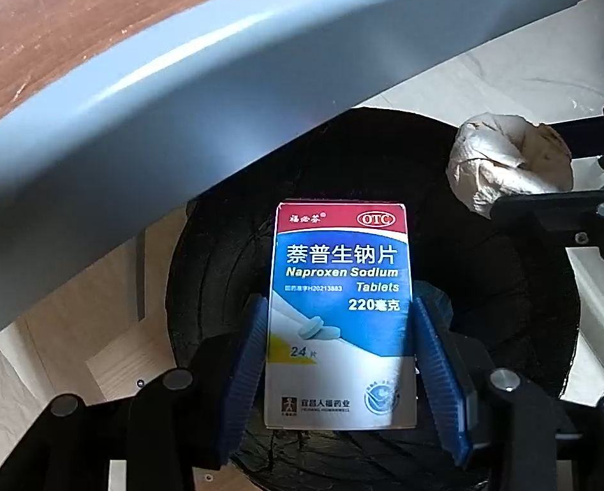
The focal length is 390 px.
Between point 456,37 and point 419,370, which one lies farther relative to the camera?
point 419,370

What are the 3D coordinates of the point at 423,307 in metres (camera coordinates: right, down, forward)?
(0.036, 0.019, 0.112)

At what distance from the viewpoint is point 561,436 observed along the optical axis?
61mm

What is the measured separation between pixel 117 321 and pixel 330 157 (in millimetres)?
784

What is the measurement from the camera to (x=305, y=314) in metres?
0.120

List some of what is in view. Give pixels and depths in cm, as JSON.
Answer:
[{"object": "black bag", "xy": [502, 281], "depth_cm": 25.6}, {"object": "medicine box", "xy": [340, 314], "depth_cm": 11.9}]

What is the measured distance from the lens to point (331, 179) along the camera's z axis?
0.872 ft

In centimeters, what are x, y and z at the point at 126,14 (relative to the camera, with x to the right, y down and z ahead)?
(-4.6, -5.6, 7.9)

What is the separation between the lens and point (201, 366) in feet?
0.293

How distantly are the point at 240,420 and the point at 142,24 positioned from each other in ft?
0.317

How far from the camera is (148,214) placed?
7.5 centimetres

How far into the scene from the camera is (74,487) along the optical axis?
0.175ft

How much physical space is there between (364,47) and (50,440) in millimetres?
103

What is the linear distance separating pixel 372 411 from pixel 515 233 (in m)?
0.083

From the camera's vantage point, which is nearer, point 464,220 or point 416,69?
point 416,69

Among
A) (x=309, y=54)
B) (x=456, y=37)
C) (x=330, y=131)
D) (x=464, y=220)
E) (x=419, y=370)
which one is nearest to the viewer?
(x=309, y=54)

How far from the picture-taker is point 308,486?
177mm

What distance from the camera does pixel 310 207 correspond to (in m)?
0.136
